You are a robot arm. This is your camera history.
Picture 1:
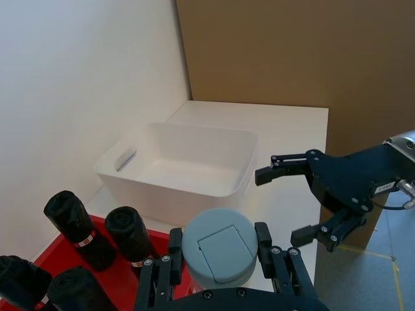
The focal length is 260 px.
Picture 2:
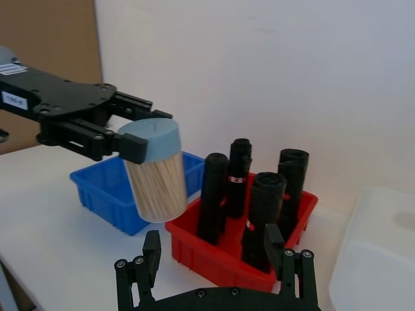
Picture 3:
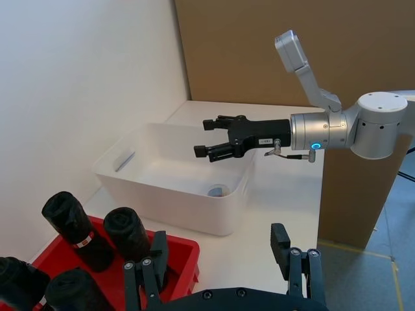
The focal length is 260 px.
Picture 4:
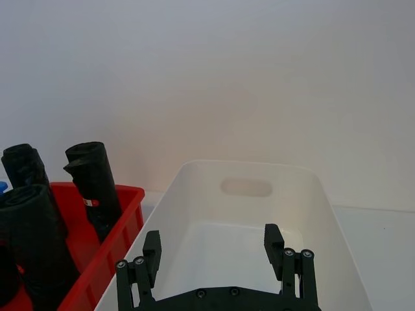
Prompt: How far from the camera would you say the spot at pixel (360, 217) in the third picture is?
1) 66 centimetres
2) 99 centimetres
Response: 2

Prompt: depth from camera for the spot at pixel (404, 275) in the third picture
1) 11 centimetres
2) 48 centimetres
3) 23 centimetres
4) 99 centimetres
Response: 4

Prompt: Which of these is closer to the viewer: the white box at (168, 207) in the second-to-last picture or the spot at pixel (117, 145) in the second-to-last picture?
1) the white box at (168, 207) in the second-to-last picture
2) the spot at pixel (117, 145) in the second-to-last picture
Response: 1

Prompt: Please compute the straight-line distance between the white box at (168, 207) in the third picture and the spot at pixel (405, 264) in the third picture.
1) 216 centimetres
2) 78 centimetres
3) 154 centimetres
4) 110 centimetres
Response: 4

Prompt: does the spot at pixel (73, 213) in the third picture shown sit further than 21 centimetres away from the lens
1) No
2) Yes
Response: 2

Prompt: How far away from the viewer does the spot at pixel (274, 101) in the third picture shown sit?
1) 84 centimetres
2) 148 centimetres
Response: 1

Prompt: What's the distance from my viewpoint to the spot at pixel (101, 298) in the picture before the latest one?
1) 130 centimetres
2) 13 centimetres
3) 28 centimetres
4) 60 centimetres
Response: 3

